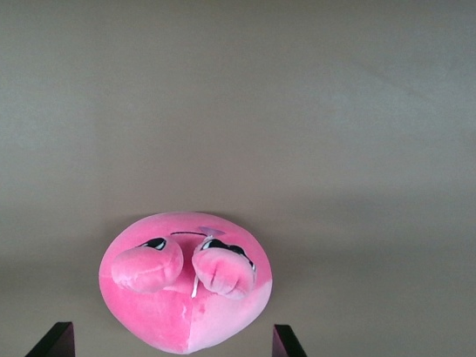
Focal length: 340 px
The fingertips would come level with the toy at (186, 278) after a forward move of 4.9in.
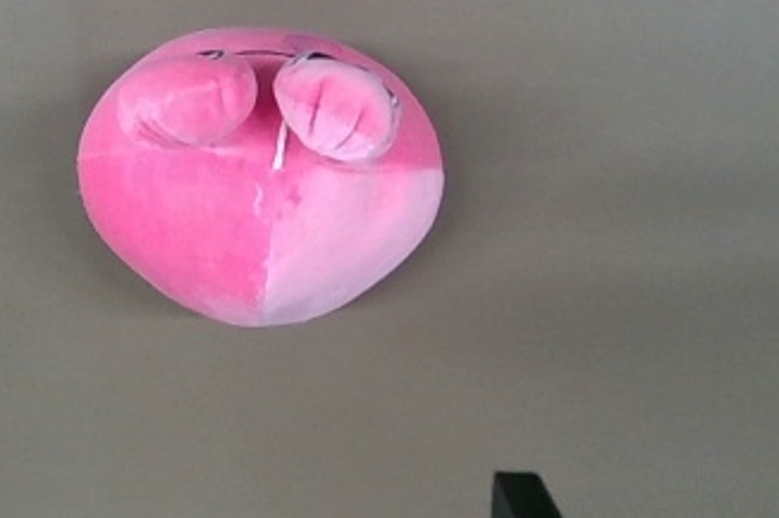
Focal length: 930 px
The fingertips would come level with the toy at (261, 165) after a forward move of 9.7in.
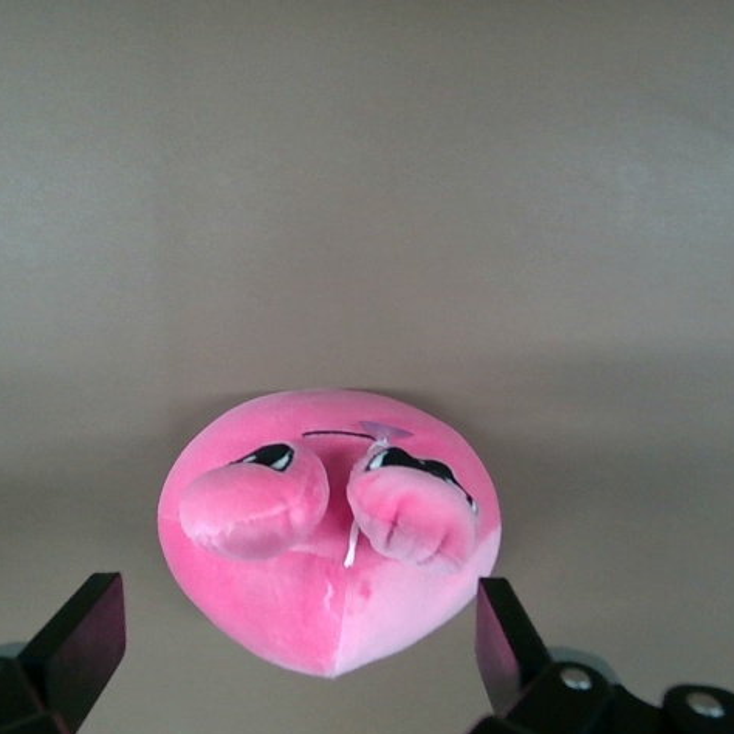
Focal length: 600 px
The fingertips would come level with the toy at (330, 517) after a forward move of 3.3in.
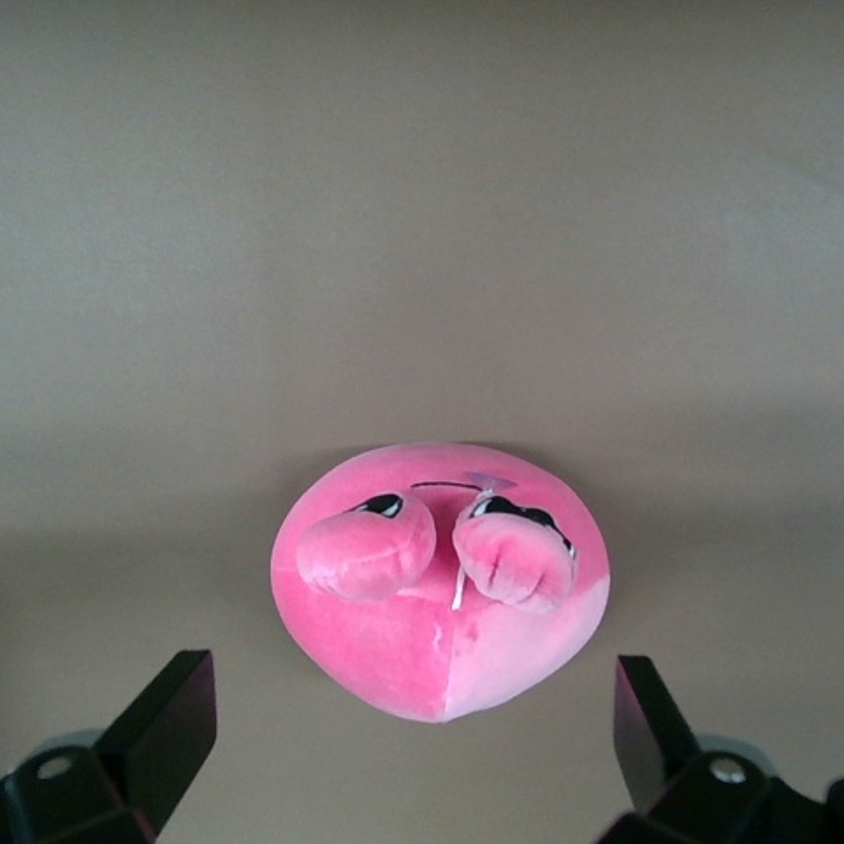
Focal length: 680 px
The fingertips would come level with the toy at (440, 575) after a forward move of 5.3in.
